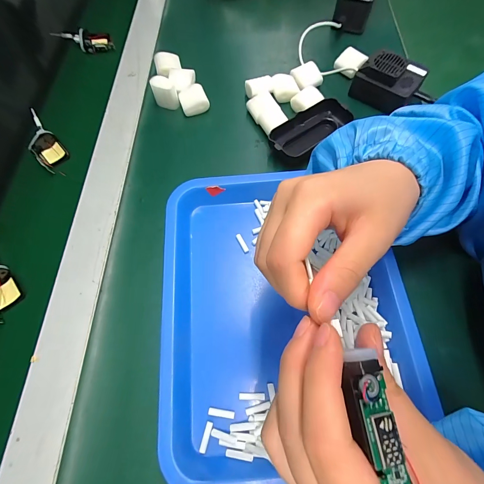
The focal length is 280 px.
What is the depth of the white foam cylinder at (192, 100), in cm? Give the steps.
Edges: (190, 85), (203, 113)
True size ≈ 4.2 cm
Size in the image = sqrt((203 - 190)^2 + (113 - 85)^2) = 31 px
Depth = focal length * true size / size in the image = 280 * 4.2 / 31 = 37.9 cm
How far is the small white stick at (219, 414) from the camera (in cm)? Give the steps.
Edges: (208, 411), (235, 415)
True size ≈ 2.4 cm
Size in the image = sqrt((235 - 208)^2 + (415 - 411)^2) = 27 px
Depth = focal length * true size / size in the image = 280 * 2.4 / 27 = 24.9 cm
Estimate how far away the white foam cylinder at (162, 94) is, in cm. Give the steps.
Edges: (159, 75), (171, 110)
True size ≈ 5.0 cm
Size in the image = sqrt((171 - 159)^2 + (110 - 75)^2) = 37 px
Depth = focal length * true size / size in the image = 280 * 5.0 / 37 = 37.8 cm
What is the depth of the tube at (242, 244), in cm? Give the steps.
Edges: (237, 233), (247, 253)
True size ≈ 2.4 cm
Size in the image = sqrt((247 - 237)^2 + (253 - 233)^2) = 22 px
Depth = focal length * true size / size in the image = 280 * 2.4 / 22 = 30.5 cm
